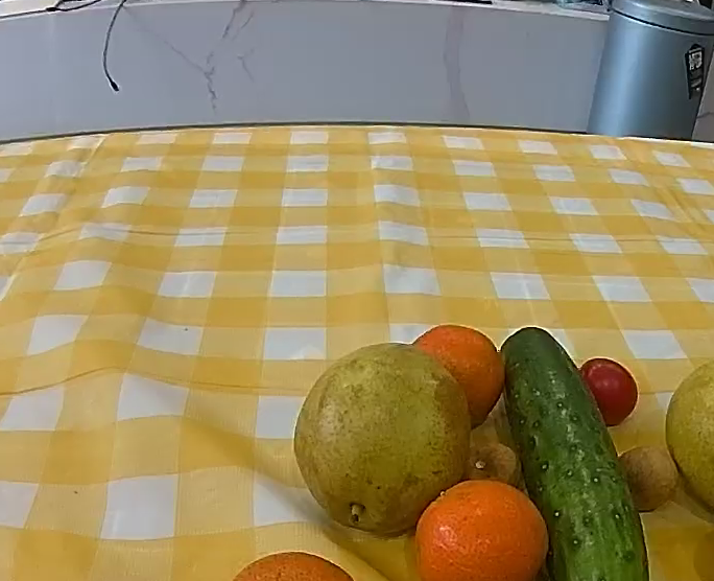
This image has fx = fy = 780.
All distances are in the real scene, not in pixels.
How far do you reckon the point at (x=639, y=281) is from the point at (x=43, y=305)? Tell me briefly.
~33.5 centimeters

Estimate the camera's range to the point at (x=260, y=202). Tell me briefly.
Depth: 50.4 centimeters.

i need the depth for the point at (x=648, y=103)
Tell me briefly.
156.1 centimeters from the camera.

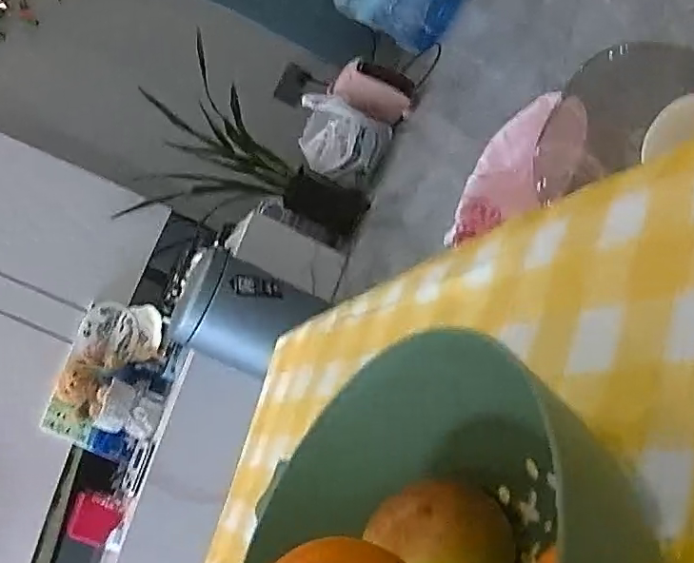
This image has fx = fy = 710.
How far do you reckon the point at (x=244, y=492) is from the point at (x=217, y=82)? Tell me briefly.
~186.9 centimeters

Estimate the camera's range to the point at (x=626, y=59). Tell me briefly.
Depth: 61.7 centimeters.

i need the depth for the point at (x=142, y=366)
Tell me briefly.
186.5 centimeters from the camera.

